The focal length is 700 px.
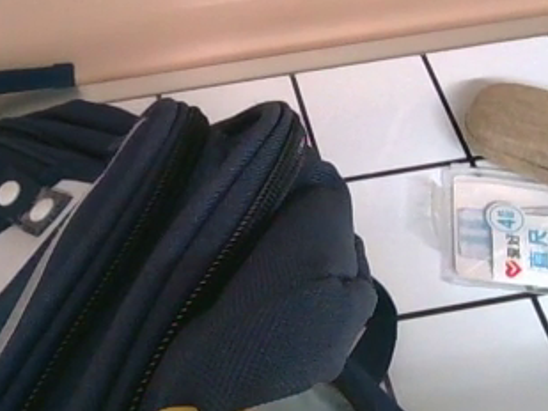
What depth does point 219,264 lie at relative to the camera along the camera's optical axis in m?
0.117

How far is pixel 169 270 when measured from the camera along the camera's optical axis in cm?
11.9

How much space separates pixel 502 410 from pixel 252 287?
0.331 meters

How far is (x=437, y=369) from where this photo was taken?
0.410m

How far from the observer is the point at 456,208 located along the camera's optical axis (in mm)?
466

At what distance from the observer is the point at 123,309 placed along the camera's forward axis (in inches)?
4.68

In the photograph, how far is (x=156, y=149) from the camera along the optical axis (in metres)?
0.129

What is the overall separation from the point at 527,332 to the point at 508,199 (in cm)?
8.9

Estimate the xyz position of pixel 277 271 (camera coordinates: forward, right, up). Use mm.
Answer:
(112, 0, -10)

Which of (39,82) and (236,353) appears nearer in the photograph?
(236,353)

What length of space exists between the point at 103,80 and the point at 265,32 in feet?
0.425

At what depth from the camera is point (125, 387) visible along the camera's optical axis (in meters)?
0.114

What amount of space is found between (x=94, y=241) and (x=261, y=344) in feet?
0.131

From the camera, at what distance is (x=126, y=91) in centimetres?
51.9

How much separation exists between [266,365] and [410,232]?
366 millimetres

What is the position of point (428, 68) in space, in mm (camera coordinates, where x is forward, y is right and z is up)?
(530, 112, 101)

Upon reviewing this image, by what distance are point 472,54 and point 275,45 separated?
14.6 centimetres

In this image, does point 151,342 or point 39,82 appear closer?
point 151,342

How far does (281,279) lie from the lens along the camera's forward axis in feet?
0.362

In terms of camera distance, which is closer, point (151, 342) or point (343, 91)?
point (151, 342)

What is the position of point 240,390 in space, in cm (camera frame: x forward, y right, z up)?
(9.7, -0.5, -2.5)
